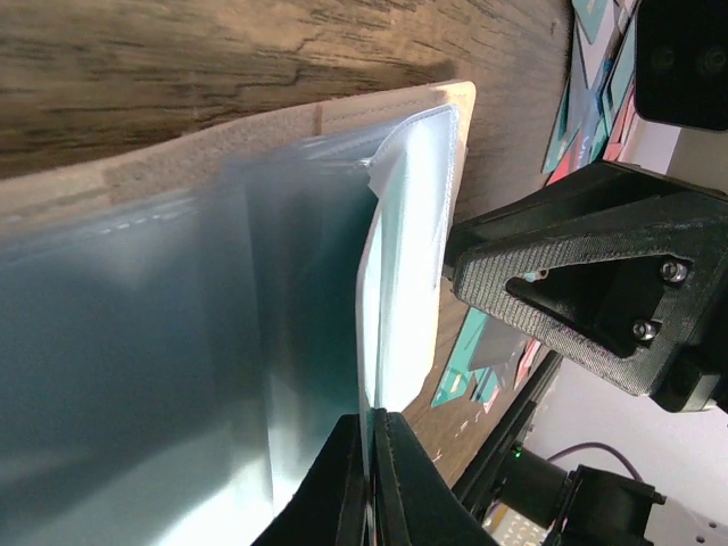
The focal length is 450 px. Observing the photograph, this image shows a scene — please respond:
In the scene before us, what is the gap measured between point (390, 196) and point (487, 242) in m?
0.040

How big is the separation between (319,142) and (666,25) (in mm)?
134

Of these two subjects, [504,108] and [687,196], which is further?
[504,108]

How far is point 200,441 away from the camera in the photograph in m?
0.088

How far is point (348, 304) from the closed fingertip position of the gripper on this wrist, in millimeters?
36

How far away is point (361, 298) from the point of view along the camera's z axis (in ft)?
0.346

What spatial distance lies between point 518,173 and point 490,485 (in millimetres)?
349

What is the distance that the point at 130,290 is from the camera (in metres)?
0.065

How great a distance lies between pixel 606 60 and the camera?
25.2 cm

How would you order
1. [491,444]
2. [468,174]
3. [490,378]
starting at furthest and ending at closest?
[491,444] → [490,378] → [468,174]

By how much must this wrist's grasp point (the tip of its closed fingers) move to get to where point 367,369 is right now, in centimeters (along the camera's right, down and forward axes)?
(-0.1, -1.2, 1.4)

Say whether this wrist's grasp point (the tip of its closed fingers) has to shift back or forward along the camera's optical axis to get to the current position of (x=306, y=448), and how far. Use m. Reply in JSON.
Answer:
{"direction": "forward", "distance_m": 0.025}

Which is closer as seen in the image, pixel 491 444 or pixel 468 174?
pixel 468 174

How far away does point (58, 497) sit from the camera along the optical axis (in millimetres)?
67

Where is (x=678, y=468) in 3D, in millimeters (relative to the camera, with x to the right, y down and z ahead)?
(466, 287, 662)

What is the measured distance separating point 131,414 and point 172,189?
0.037 meters

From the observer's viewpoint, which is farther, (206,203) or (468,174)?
(468,174)

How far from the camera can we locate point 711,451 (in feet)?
2.076

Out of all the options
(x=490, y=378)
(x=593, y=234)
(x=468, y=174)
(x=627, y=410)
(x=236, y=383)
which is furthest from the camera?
(x=627, y=410)

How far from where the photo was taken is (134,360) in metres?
0.069

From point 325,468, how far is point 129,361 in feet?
0.113

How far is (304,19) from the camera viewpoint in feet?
0.245

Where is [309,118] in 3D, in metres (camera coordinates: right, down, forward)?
(-0.011, -0.030, 0.083)

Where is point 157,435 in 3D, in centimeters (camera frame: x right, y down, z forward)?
(-3.7, 2.8, 7.8)

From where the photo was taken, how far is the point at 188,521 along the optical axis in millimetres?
93

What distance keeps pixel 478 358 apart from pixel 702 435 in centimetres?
59.8

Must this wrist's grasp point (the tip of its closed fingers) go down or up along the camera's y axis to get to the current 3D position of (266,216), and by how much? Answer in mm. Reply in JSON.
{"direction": "up", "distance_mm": 46}
